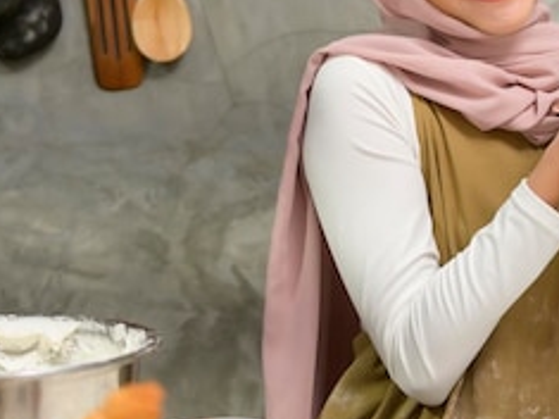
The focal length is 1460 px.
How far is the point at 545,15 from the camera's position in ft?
6.06

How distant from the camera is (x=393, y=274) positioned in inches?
62.9

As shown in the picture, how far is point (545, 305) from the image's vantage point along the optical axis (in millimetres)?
1715

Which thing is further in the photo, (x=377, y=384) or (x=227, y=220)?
(x=227, y=220)

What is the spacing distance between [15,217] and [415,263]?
917mm

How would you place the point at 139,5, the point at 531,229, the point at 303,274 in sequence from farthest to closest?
the point at 139,5, the point at 303,274, the point at 531,229

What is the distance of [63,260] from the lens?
235cm

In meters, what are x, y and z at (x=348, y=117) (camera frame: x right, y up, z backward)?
(0.08, 0.11, -1.69)

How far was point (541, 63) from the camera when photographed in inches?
69.9

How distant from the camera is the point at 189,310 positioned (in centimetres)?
239

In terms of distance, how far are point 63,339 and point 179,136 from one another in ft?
3.41

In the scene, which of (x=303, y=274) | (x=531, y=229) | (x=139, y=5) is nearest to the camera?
(x=531, y=229)

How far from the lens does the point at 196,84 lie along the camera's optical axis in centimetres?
234

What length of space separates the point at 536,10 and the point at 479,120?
0.19 m

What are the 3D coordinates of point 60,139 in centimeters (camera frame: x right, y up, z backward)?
(-34, 11, -232)

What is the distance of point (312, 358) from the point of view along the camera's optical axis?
184 cm

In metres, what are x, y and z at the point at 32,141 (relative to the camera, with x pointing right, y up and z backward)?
(-0.38, 0.10, -2.32)

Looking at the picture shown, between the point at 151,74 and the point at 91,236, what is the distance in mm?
272

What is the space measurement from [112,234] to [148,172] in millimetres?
113

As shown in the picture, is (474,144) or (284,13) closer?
(474,144)

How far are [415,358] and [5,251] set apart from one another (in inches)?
37.4

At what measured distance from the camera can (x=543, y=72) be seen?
1778 millimetres

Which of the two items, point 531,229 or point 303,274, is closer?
point 531,229
